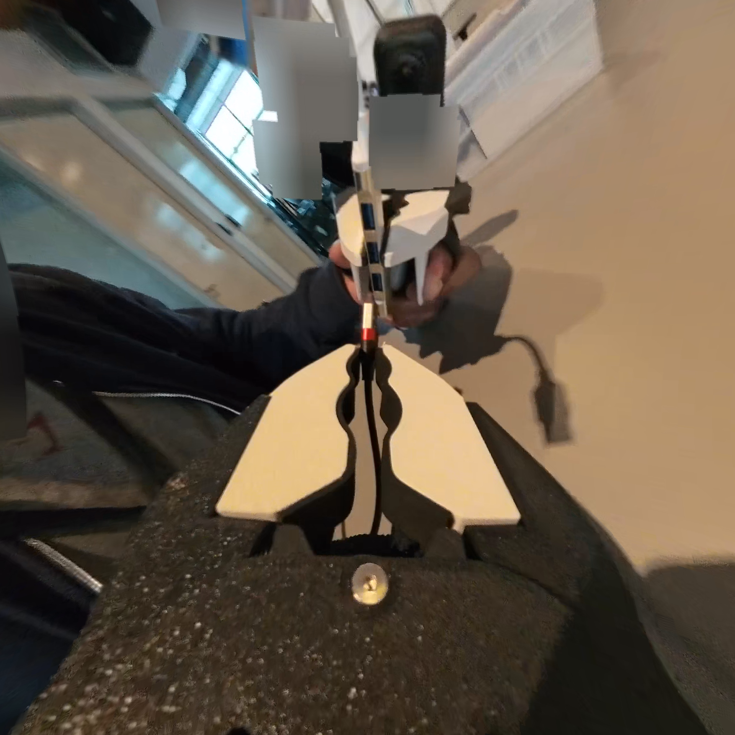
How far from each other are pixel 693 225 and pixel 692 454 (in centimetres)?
13.4

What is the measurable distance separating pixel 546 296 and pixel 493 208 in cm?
17.5

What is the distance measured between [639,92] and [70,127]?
3.550 meters

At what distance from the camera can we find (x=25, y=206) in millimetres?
1837

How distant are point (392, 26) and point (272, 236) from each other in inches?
160.50

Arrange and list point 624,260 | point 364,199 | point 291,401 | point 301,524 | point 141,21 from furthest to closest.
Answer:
1. point 141,21
2. point 624,260
3. point 364,199
4. point 291,401
5. point 301,524

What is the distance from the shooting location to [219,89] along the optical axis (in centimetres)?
419.4

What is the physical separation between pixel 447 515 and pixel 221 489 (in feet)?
0.161

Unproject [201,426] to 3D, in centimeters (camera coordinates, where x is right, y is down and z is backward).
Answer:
(-16.5, 5.8, -30.5)

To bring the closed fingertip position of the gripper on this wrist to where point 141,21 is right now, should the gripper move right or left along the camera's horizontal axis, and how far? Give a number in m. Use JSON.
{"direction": "left", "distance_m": 2.177}

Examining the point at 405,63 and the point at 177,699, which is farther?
the point at 405,63

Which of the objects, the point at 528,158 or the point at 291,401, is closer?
the point at 291,401

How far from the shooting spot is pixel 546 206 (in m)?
0.269

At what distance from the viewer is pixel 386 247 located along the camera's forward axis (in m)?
0.147

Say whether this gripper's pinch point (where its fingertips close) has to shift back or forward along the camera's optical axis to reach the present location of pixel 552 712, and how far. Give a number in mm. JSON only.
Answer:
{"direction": "back", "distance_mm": 106}

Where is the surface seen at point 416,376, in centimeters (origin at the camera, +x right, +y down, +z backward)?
(1.7, 0.3, -10.7)

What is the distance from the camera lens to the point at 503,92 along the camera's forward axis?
1.143 ft

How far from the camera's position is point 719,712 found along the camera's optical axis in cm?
8.4

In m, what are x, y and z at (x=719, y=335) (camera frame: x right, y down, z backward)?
(0.152, -0.014, -0.133)

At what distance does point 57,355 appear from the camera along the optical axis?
25.4 cm

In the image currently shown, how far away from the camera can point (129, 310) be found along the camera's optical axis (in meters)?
0.322

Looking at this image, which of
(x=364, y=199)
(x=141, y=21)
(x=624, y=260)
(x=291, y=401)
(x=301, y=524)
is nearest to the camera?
(x=301, y=524)

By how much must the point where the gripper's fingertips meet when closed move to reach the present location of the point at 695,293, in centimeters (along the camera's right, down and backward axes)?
(15.8, -2.8, -0.4)

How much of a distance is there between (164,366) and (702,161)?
0.444 metres

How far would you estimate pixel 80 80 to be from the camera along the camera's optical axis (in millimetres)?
2496

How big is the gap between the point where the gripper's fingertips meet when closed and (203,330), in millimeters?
317
